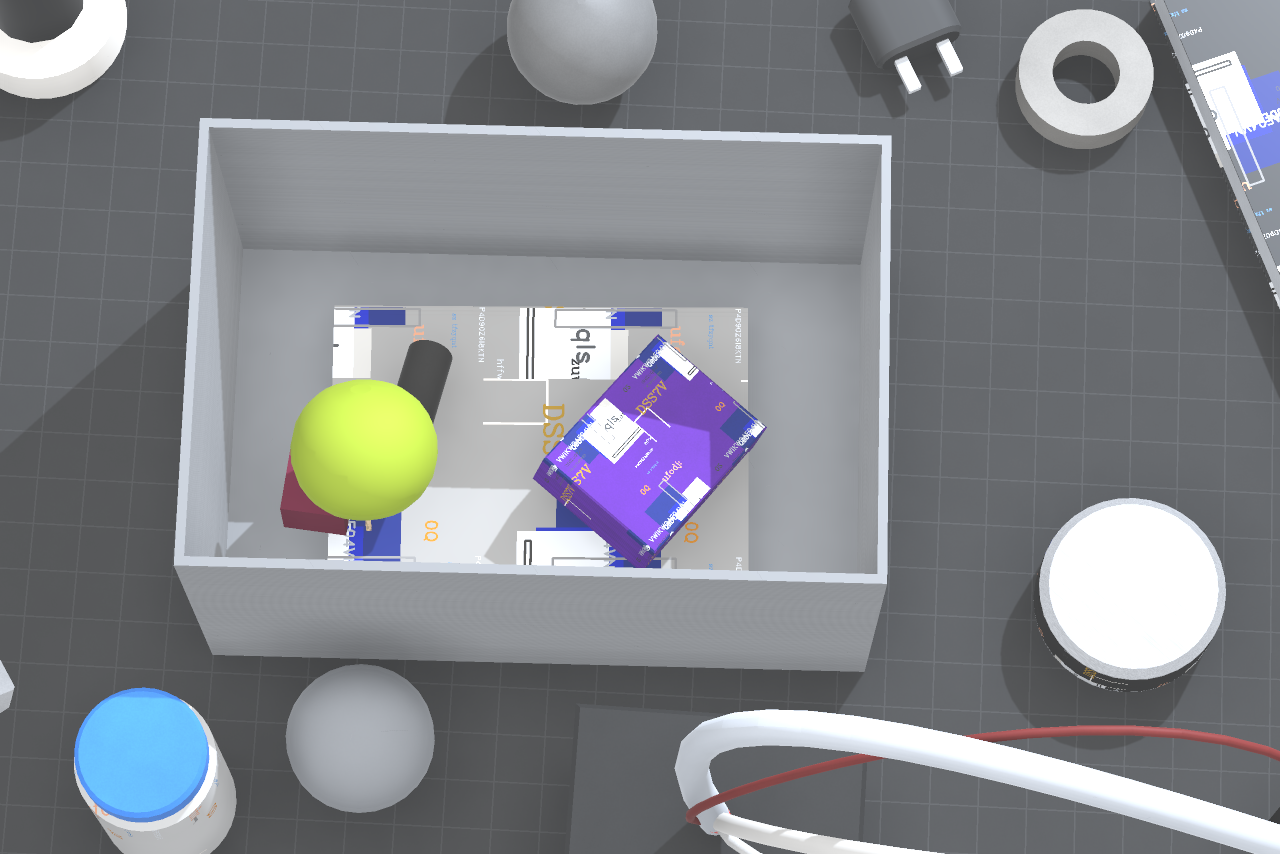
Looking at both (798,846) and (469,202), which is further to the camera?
(469,202)

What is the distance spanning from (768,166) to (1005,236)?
0.595 feet

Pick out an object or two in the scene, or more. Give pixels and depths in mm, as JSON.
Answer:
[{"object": "box", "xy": [649, 452], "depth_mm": 1865}, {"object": "jar", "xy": [154, 774], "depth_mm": 1758}]

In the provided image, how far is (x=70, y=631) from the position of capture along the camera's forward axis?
1898mm

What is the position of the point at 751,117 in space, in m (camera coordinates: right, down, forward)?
(0.053, -0.148, 1.968)

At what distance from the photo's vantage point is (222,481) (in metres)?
1.879

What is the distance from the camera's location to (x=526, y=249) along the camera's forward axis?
1.936 metres

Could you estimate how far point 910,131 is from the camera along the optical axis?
77.42 inches

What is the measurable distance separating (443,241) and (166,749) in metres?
0.301

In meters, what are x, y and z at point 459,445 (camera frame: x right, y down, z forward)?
(-0.083, 0.009, 1.901)

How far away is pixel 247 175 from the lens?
184.5 centimetres

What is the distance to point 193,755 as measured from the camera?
69.29 inches

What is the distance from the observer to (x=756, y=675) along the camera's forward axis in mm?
1893

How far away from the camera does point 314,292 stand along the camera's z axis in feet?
6.365

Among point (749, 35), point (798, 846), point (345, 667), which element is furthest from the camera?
point (749, 35)

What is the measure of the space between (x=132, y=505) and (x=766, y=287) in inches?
12.36

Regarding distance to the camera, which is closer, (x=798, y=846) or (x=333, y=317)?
(x=798, y=846)

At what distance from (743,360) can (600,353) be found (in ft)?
0.218
